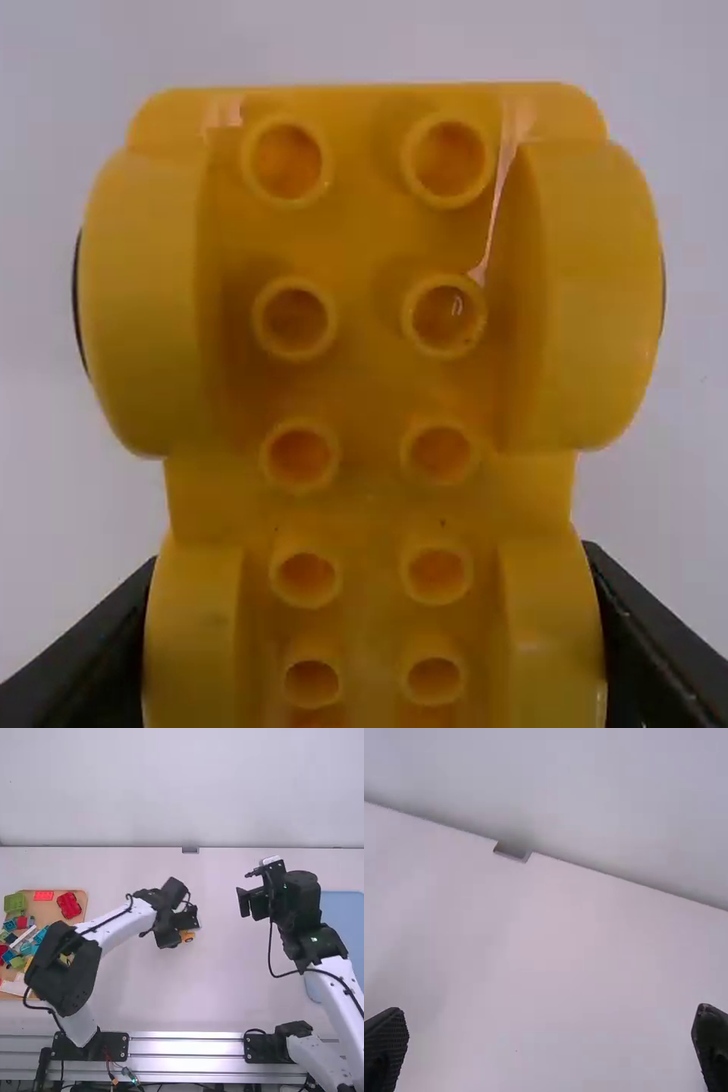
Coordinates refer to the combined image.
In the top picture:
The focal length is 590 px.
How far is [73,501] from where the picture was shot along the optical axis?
7.16 inches

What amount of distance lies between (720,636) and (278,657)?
161 mm

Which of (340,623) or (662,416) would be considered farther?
(662,416)

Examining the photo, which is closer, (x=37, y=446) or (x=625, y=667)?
(x=625, y=667)

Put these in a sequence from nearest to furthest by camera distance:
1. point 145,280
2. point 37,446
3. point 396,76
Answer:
1. point 145,280
2. point 396,76
3. point 37,446

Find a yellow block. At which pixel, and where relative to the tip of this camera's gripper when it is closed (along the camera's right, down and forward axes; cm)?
[365, 381], offset (0.1, -3.3, -2.7)

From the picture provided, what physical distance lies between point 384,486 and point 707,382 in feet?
0.408

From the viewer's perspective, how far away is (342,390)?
0.223 ft

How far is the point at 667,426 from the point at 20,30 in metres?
0.197

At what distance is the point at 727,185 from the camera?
0.473ft

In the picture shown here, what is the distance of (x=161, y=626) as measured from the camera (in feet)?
0.230

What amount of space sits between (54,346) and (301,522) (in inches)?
5.01

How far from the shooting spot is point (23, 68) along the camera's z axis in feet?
0.488

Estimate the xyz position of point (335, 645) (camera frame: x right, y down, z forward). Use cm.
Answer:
(-0.3, 3.0, 6.3)

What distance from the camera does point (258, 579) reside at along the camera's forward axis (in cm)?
7.5

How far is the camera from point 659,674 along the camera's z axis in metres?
0.062

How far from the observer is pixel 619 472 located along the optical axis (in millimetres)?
166

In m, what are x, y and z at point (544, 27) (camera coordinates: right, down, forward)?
(0.042, -0.078, 0.138)
